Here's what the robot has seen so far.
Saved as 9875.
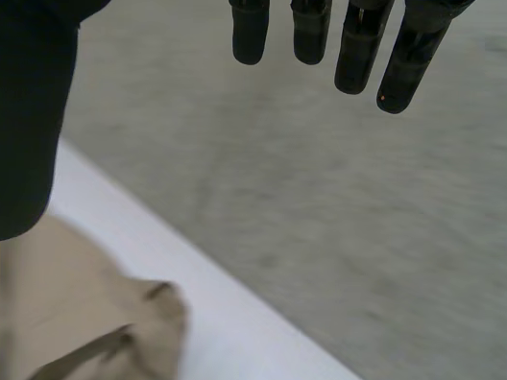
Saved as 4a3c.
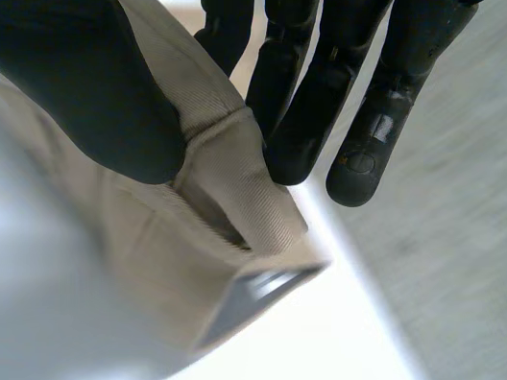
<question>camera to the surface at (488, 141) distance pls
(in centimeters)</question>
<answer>50.4</answer>
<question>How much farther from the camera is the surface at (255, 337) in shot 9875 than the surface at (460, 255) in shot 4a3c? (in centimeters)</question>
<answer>9.8</answer>
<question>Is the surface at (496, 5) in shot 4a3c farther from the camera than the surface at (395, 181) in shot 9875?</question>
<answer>Nope.</answer>
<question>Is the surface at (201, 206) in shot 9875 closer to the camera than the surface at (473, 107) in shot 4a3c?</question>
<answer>Nope.</answer>
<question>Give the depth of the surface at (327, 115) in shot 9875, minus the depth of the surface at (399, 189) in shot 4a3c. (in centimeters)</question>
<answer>10.0</answer>
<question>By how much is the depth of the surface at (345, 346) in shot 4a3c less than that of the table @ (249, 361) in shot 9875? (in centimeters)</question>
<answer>12.6</answer>
